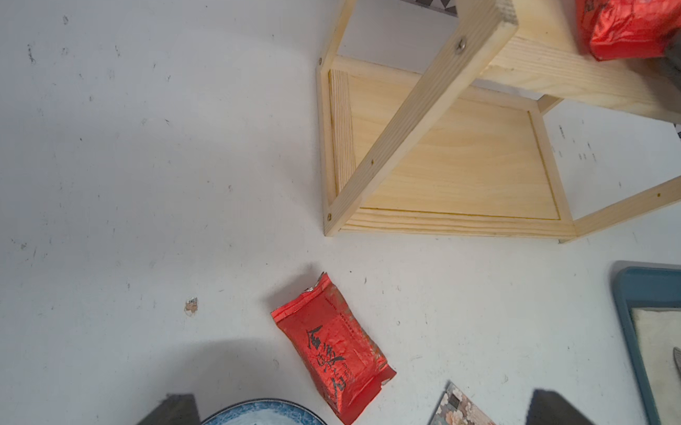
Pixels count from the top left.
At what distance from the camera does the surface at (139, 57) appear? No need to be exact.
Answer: ~32 centimetres
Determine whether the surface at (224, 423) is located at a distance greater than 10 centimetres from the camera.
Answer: Yes
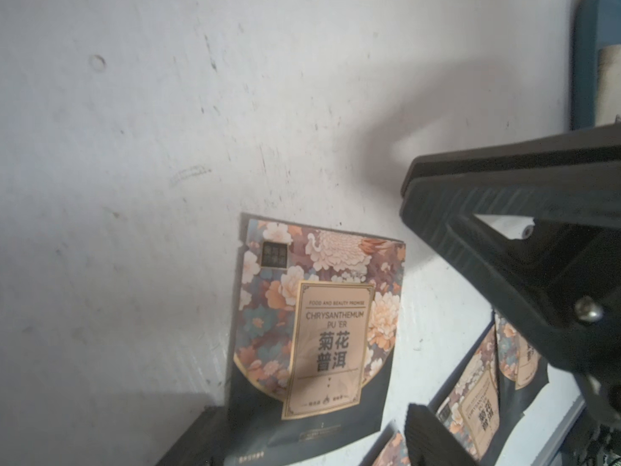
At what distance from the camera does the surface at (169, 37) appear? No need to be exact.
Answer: ~8 centimetres
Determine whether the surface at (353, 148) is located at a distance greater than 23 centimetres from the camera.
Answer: No
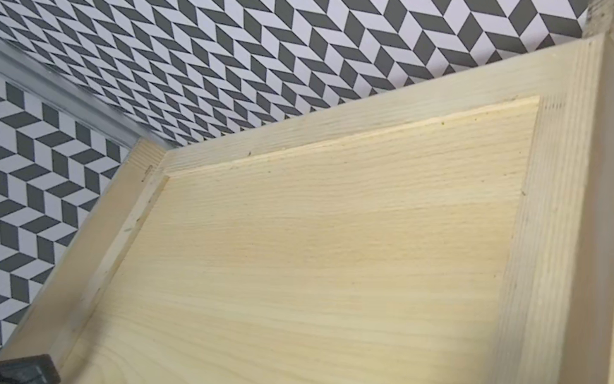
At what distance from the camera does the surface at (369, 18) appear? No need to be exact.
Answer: ~41 centimetres
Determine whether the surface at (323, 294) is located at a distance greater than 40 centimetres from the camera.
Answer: No
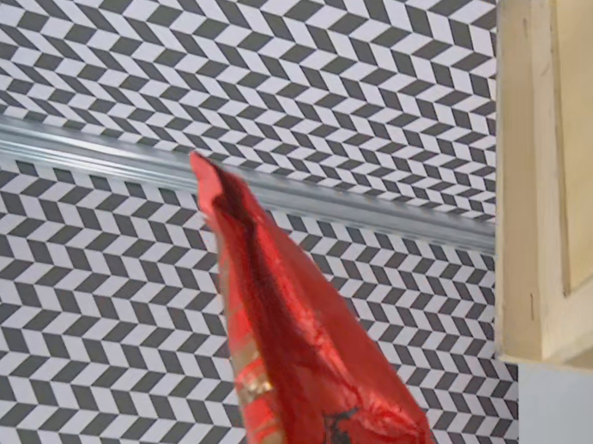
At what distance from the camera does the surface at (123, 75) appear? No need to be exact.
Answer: ~68 centimetres
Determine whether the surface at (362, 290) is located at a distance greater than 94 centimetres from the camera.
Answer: No
